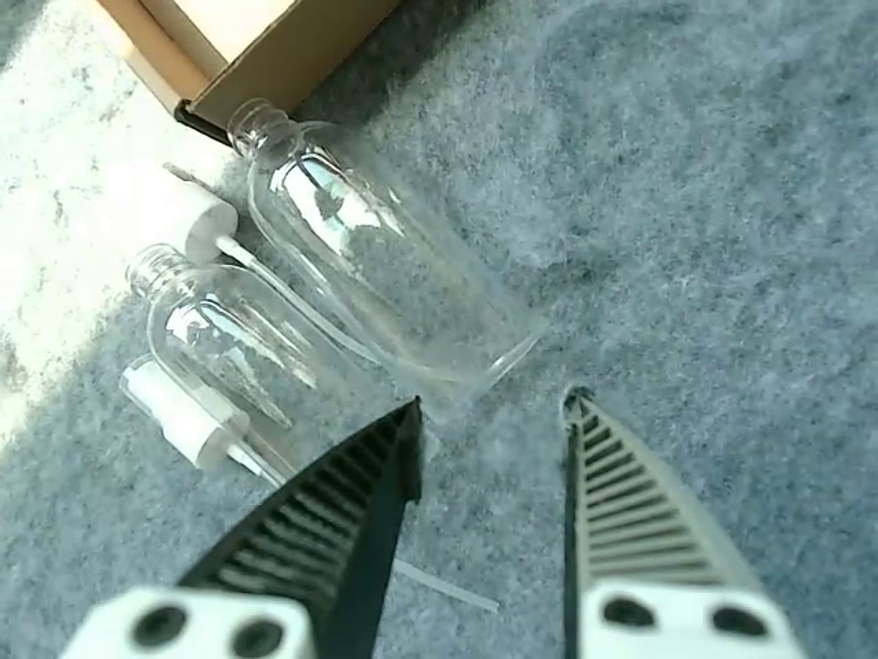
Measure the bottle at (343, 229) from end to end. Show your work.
Actual span ~ 11.2 cm
Edge pixels: (230, 122), (499, 377)
Apparent span = sqrt((499 - 230)**2 + (377 - 122)**2) = 371 px
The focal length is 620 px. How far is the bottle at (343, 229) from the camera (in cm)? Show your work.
Distance from the camera = focal length * actual span / apparent span = 620 * 11.2 / 371 = 18.7 cm
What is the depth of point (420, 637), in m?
0.204
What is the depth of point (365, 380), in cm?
20.6
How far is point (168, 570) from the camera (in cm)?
22.5
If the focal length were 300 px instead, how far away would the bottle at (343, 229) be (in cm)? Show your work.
Distance from the camera = focal length * actual span / apparent span = 300 * 11.2 / 371 = 9.1 cm
